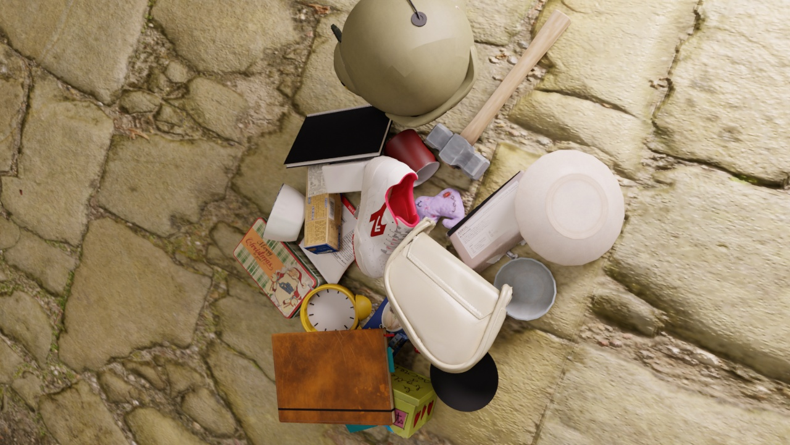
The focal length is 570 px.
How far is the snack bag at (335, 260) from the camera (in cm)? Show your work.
Edges: (355, 209), (309, 259)
Actual size: about 13.7 cm
Apparent size = sqrt((355 - 309)^2 + (259 - 209)^2) = 68 px
Depth = focal length * actual size / apparent size = 570 * 13.7 / 68 = 114.8 cm
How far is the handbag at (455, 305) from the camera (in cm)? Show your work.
Edges: (390, 256), (492, 344)
Actual size: about 23.1 cm
Apparent size = sqrt((492 - 390)^2 + (344 - 256)^2) = 135 px
Depth = focal length * actual size / apparent size = 570 * 23.1 / 135 = 97.5 cm
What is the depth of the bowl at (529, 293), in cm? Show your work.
Edges: (493, 284), (556, 284)
Actual size: about 10.8 cm
Apparent size = 556 - 493 = 63 px
Depth = focal length * actual size / apparent size = 570 * 10.8 / 63 = 97.7 cm
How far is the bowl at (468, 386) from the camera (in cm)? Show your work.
Edges: (430, 382), (498, 382)
Actual size: about 12.0 cm
Apparent size = 498 - 430 = 68 px
Depth = focal length * actual size / apparent size = 570 * 12.0 / 68 = 100.6 cm
